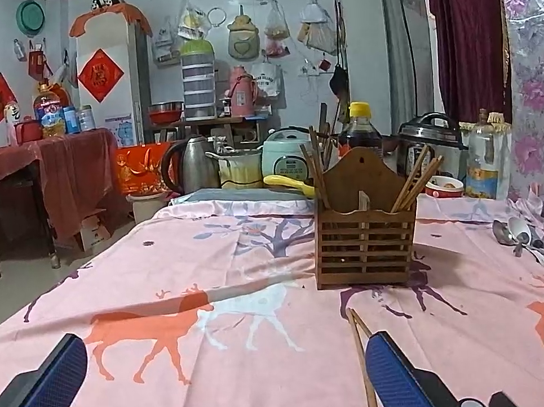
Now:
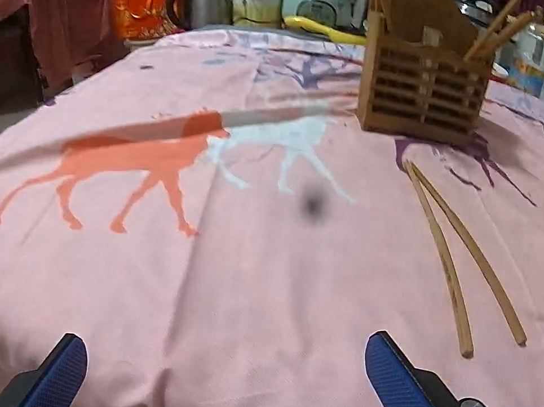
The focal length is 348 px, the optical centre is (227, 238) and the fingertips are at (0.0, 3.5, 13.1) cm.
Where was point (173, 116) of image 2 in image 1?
[172, 295]
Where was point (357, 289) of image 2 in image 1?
out of view
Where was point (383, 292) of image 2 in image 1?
out of view
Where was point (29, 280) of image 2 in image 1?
out of view
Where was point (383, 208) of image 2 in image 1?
[322, 350]
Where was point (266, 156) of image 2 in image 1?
[239, 323]
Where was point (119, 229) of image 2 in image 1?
[139, 381]
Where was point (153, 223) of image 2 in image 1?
[162, 376]
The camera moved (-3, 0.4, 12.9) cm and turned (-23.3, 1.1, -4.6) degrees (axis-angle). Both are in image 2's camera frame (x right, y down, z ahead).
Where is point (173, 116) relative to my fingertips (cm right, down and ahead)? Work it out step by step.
Same point in image 1: (172, 295)
Lens distortion: too large to triangulate
Depth ≈ 33.5 cm
Right of the camera ≈ -5.4 cm
Down from the camera ≈ -12.4 cm
From the fingertips = (right, down, depth) − fingertips = (-5.4, -12.4, 33.5) − (0.0, 3.5, 13.1) = (-5.4, -15.9, 20.4) cm
Between the fingers? no
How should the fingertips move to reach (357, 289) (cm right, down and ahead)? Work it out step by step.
Same point in image 1: out of view, so can't triangulate
Depth ≈ 19.6 cm
Right of the camera ≈ 7.7 cm
Down from the camera ≈ 3.0 cm
From the fingertips = (right, down, depth) − fingertips = (7.7, 3.0, 19.6) − (0.0, 3.5, 13.1) = (7.7, -0.5, 6.5) cm
Between the fingers? no
